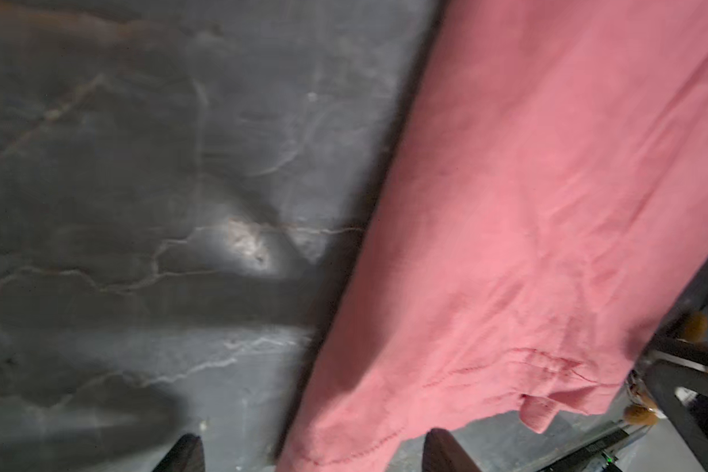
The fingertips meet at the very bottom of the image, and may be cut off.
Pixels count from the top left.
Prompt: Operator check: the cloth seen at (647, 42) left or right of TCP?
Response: right

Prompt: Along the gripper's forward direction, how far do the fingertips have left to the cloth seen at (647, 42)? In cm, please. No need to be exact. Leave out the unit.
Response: 5

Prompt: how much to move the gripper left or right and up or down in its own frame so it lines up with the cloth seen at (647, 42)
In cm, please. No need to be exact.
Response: 9 right, then 9 up

